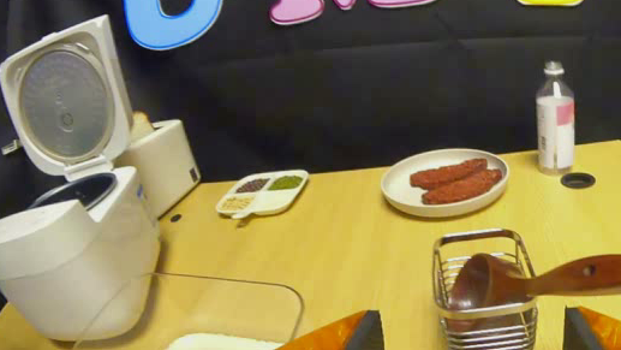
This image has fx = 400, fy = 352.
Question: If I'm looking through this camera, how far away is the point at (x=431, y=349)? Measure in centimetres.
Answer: Estimated at 29.7 cm.

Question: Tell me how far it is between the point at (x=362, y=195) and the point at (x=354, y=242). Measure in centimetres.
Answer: Straight line: 14.2 cm.

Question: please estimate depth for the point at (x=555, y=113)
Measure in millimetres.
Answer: About 463 mm.

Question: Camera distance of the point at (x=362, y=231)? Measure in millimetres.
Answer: Approximately 525 mm.

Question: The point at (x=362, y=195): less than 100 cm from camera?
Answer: yes

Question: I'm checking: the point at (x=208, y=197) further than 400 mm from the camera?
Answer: yes

